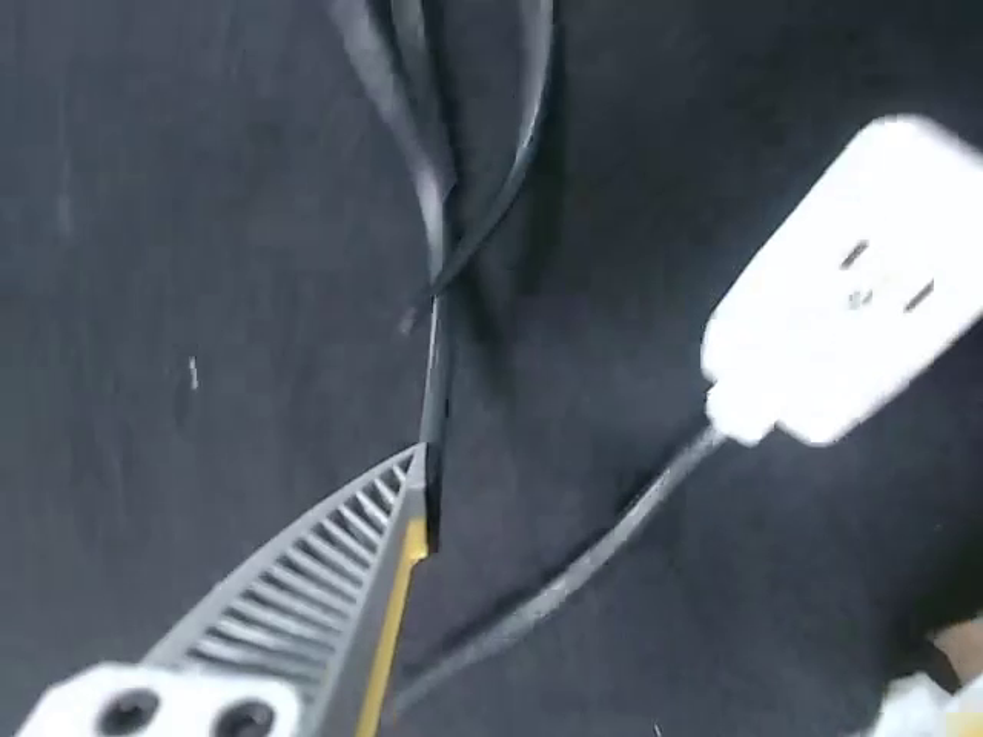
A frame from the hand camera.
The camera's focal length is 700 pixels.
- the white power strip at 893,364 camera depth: 13 centimeters
